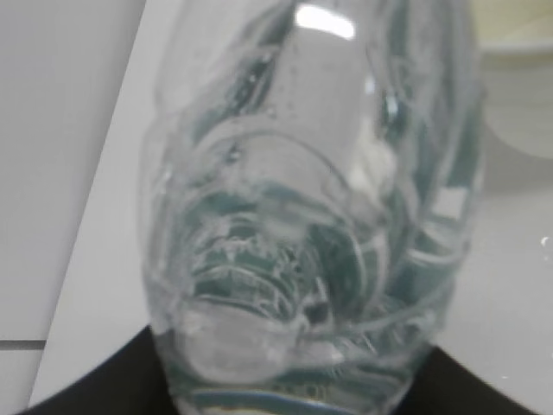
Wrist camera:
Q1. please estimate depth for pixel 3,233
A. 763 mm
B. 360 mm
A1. B

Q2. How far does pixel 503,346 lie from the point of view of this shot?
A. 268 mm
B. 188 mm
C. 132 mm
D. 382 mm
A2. B

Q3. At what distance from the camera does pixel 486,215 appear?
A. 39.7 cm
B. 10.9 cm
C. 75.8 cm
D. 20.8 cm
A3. D

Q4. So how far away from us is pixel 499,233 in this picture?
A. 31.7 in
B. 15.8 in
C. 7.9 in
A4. C

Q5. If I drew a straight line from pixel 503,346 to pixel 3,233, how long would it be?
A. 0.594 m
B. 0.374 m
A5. B

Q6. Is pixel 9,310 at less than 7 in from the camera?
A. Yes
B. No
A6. B

